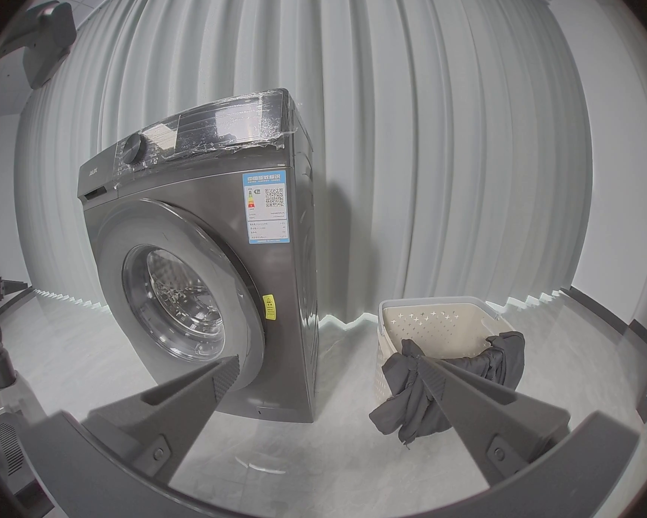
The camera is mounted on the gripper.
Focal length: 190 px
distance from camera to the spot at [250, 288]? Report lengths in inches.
About 13.1 in from the camera.
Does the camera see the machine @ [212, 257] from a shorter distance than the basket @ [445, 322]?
yep
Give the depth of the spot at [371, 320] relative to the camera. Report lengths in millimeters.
About 1051 mm.
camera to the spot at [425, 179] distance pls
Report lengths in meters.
The spot at [425, 179] sits about 0.802 m away.
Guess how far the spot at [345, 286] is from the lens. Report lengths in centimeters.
It's roughly 92.8 cm from the lens.
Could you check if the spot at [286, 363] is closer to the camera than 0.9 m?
yep
